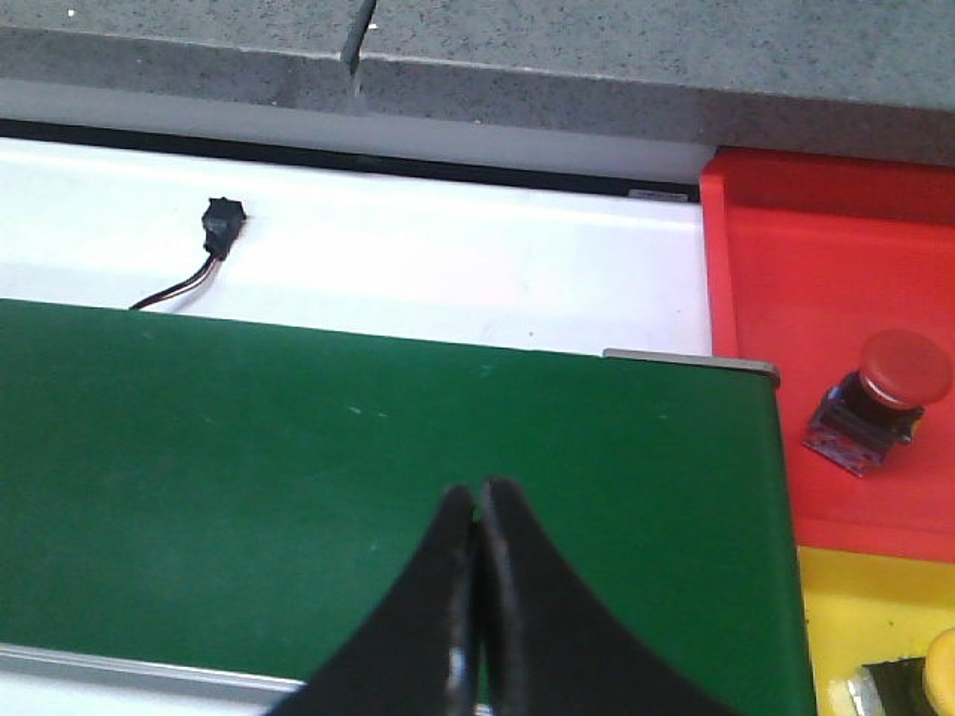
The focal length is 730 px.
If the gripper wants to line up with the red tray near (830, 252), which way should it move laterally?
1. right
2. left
1
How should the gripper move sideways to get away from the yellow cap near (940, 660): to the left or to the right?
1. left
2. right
1
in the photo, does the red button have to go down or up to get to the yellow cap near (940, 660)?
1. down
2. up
1
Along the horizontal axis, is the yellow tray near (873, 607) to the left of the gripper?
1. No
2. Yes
1
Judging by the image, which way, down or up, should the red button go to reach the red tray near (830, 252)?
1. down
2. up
2
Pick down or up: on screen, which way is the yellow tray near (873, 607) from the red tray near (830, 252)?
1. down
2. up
1
